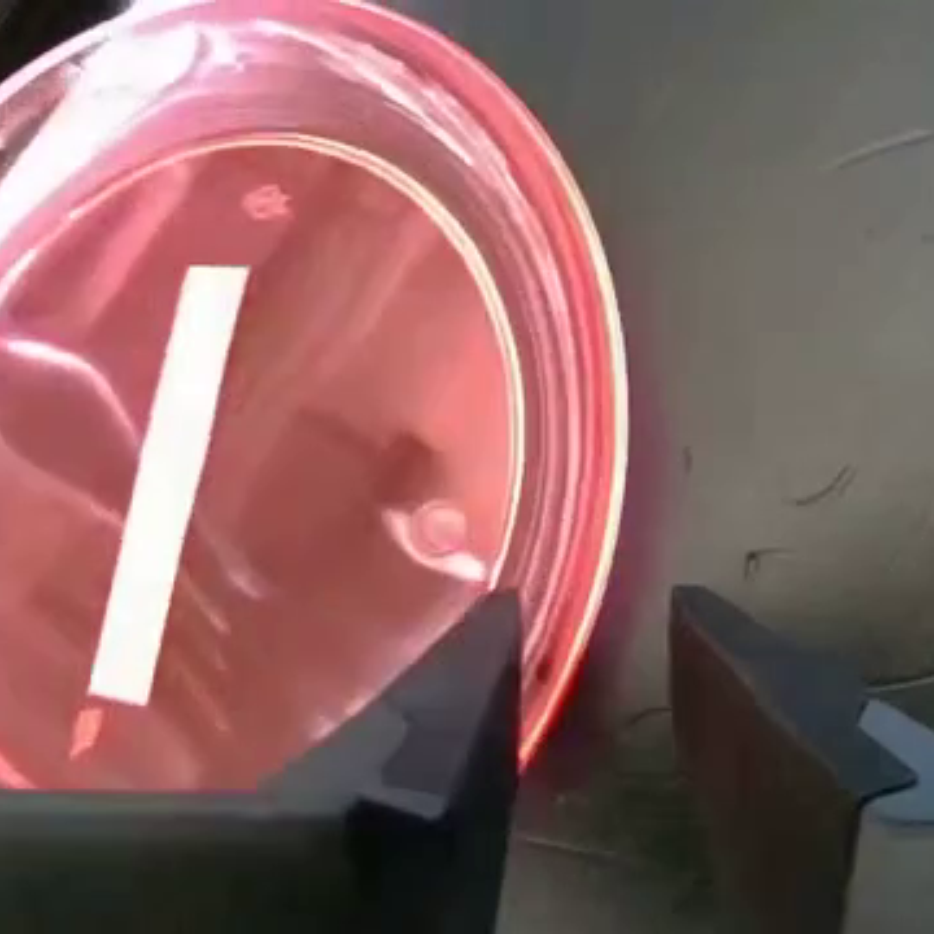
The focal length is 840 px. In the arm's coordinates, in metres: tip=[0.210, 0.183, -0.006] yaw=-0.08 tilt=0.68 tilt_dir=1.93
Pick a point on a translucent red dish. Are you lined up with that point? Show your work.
Translucent red dish: at (232, 250)
Spot straight below the gripper: (599, 624)
Gap right in the picture ≈ -0.064 m
Gap up in the picture ≈ 0.068 m
Picture right, in the arm's axes = (cos(yaw), sin(yaw)) = (cos(-0.08), sin(-0.08)) = (0.997, -0.080)
Picture up, in the arm's axes = (-sin(yaw), cos(yaw)) = (0.080, 0.997)
Move = gap right · picture right + gap up · picture up = -0.064 · (0.997, -0.080) + 0.068 · (0.080, 0.997) = (-0.058, 0.073) m
Target = tip + move = (0.210, 0.183) + (-0.058, 0.073) = (0.152, 0.256) m
Distance to move = √((-0.058)² + 0.073²) = 0.093 m
Lined up (within 0.02 m)? 0.093 ≥ 0.02, so no
